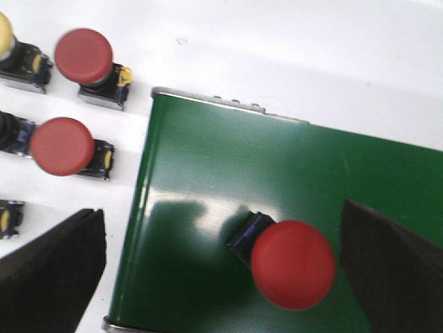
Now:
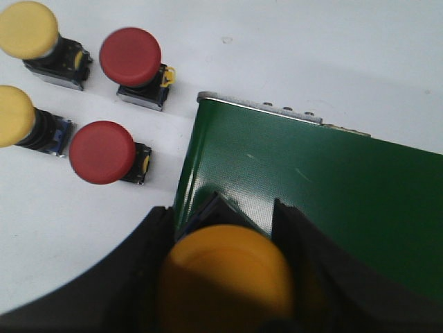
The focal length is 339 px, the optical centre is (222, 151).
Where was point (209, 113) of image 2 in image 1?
[162, 107]
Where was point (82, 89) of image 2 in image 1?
[45, 92]
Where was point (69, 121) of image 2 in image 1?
[33, 123]
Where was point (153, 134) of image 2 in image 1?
[115, 132]
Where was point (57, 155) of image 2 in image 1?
[23, 155]
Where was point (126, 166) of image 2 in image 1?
[85, 158]
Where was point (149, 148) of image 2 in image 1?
[112, 145]
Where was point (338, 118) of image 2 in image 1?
[288, 111]
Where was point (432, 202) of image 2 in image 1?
[367, 180]
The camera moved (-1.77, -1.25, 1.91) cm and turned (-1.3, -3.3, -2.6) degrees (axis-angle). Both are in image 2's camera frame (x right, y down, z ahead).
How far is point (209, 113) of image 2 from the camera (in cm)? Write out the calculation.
Match in image 1: (162, 107)
Lens distortion: small
Corrected for the turn = (162, 107) rotated by (1.3, 3.3, 2.6) degrees = (184, 97)
Disparity in x = 184 - 209 = -25 px
Pixels from centre = 184 - 222 = -38 px
Depth = (focal length · move right - pixels from centre · move ahead) / disparity = (339 · (-1.77) - (-38) · 1.91) / (-25) = (-600.03 - (-72.58)) / (-25) = -527.45 / (-25) = 21.1 cm
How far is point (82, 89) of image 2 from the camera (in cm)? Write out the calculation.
Match in image 1: (45, 92)
Lens distortion: small
Corrected for the turn = (45, 92) rotated by (1.3, 3.3, 2.6) degrees = (71, 78)
Disparity in x = 71 - 82 = -11 px
Pixels from centre = 71 - 222 = -151 px
Depth = (focal length · move right - pixels from centre · move ahead) / disparity = (339 · (-1.77) - (-151) · 1.91) / (-11) = (-600.03 - (-288.41)) / (-11) = -311.62 / (-11) = 28.3 cm
